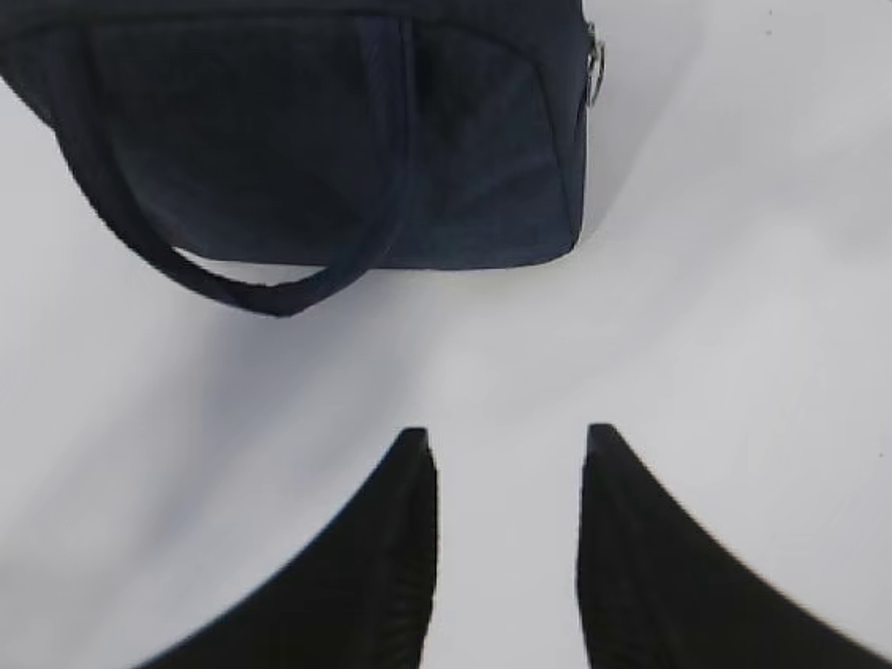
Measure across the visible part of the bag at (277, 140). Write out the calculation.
Real size ≈ 17.4 cm
Endpoints: (59, 140), (584, 140)
Size in pixels = 584 − 59 = 525 px
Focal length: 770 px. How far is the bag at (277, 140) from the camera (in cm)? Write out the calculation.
Depth = focal length × real size ÷ size in pixels = 770 × 17.4 ÷ 525 = 25.5 cm
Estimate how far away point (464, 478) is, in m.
0.383
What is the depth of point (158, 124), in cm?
25.0
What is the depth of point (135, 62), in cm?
22.3
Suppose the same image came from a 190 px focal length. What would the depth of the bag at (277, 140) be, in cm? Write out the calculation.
Depth = focal length × real size ÷ size in pixels = 190 × 17.4 ÷ 525 = 6.3 cm
